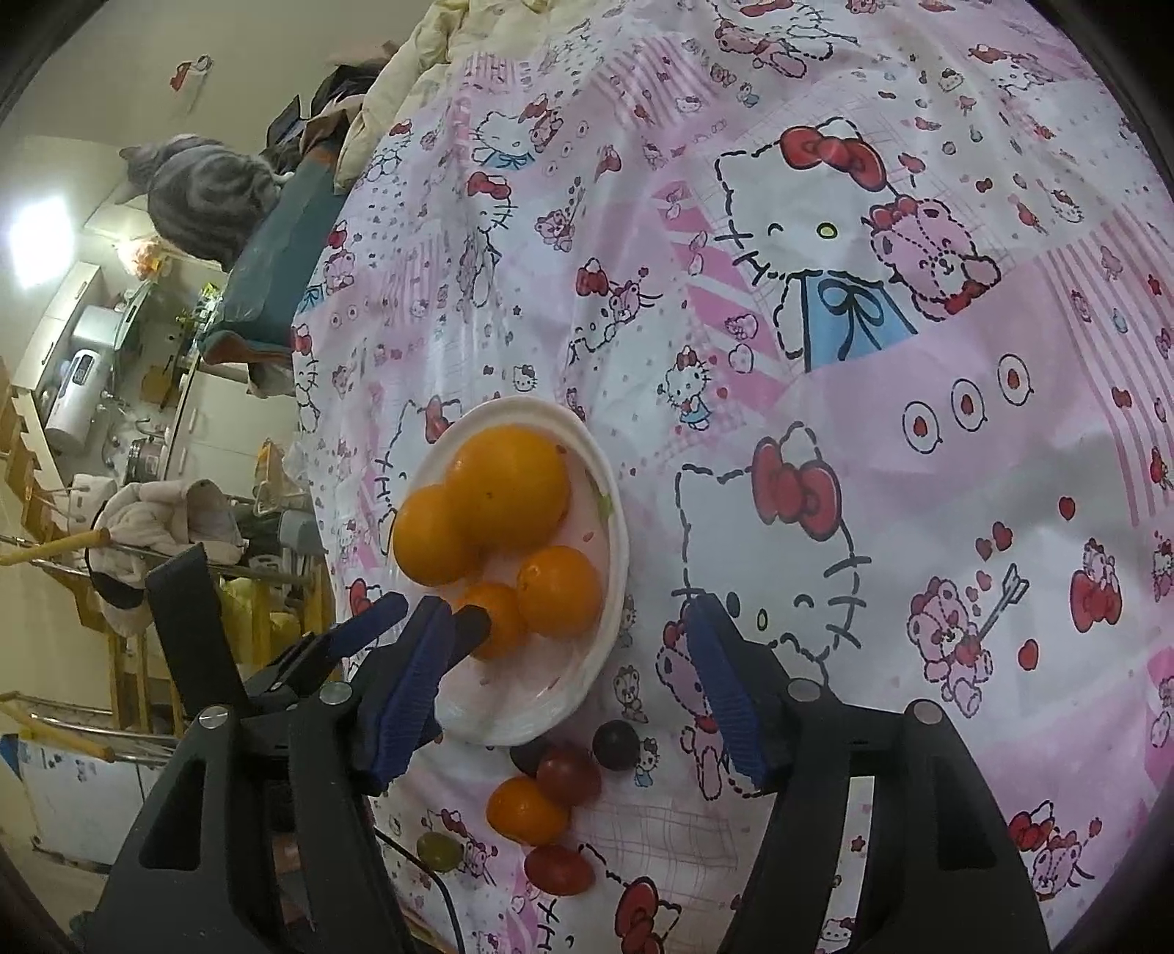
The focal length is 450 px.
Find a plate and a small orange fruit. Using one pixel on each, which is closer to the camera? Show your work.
Plate: at (507, 700), depth ≈ 23.1 cm
Small orange fruit: at (560, 597), depth ≈ 19.8 cm
Depths: 19.8 < 23.1
Answer: small orange fruit
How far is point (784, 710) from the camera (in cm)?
7.1
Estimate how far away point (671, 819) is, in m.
0.16
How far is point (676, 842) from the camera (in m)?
0.15
